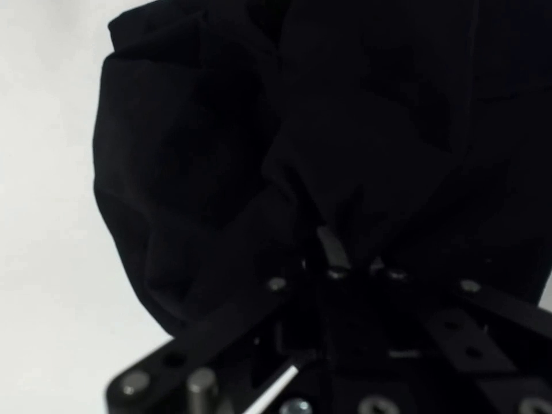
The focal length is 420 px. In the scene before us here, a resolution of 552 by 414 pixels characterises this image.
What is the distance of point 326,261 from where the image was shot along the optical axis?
0.145 metres

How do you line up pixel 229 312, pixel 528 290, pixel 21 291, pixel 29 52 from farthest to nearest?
1. pixel 21 291
2. pixel 29 52
3. pixel 528 290
4. pixel 229 312

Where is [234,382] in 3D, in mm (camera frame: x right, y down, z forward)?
(-10, 42, 101)

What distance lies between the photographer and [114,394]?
0.081 meters

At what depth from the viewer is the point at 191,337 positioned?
99mm

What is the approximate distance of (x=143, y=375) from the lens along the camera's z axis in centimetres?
8.7

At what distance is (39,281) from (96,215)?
10.3cm

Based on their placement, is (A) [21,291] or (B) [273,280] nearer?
(B) [273,280]

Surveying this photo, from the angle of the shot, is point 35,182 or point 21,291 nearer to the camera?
point 35,182

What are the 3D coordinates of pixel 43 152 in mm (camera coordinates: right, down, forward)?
(-191, -45, 342)

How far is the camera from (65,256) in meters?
0.373

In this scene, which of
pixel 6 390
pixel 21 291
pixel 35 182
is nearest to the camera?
pixel 35 182

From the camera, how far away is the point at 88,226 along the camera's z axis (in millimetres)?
356

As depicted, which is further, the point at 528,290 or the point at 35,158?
the point at 35,158

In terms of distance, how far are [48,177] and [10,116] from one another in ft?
0.186

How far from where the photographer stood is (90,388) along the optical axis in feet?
1.378

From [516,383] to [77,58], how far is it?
331 millimetres

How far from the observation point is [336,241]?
157mm

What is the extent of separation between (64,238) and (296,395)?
33.9 centimetres

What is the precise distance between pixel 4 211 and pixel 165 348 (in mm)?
356

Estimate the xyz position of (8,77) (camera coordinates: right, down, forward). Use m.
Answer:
(-0.211, -0.102, 0.326)

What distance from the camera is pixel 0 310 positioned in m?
0.416

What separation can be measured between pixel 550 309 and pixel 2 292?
464mm
